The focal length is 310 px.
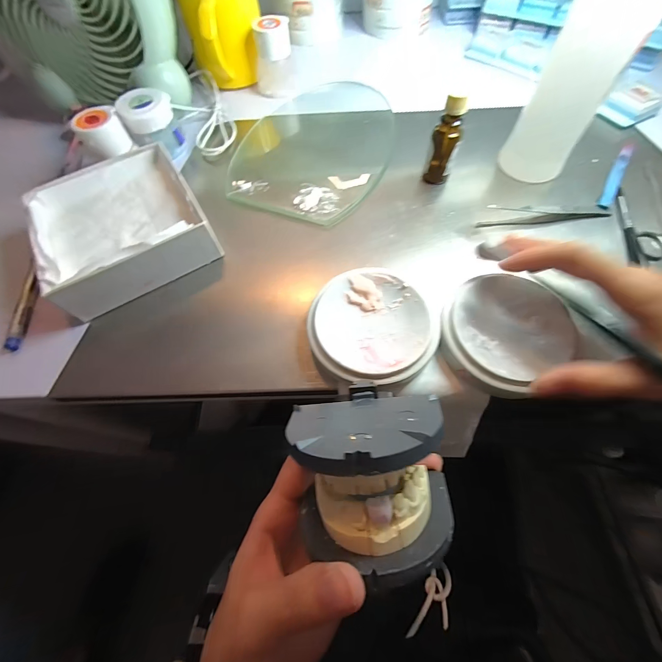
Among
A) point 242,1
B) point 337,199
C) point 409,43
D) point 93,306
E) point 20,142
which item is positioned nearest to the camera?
point 93,306

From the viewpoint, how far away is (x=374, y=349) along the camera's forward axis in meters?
0.220

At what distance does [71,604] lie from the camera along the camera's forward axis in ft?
2.330

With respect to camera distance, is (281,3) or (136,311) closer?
(136,311)

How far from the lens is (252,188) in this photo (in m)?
0.308

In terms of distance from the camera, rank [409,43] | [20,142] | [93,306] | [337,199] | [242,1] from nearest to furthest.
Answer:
[93,306]
[337,199]
[242,1]
[20,142]
[409,43]

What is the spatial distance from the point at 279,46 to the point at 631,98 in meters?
0.386

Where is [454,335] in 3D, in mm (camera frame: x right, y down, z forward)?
(85, 3, 215)

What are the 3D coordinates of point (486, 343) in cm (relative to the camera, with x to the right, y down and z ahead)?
(10.8, 0.9, 21.8)

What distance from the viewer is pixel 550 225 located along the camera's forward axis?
0.288 metres

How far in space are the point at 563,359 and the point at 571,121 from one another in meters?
0.208

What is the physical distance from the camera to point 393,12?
1.381ft

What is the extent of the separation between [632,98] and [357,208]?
32.3 cm

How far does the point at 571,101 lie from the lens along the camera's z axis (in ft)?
0.830

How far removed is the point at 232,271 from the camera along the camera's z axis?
28.0cm

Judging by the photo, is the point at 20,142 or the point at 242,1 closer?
the point at 242,1

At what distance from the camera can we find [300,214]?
0.290m

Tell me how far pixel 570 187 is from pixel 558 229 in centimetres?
6.2

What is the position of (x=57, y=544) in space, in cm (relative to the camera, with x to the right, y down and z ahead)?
(-58.2, 45.6, 66.9)

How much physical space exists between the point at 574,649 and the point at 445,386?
1.446 ft

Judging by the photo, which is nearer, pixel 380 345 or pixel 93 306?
pixel 380 345

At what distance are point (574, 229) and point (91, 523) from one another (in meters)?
1.078

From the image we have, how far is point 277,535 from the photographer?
0.154 meters
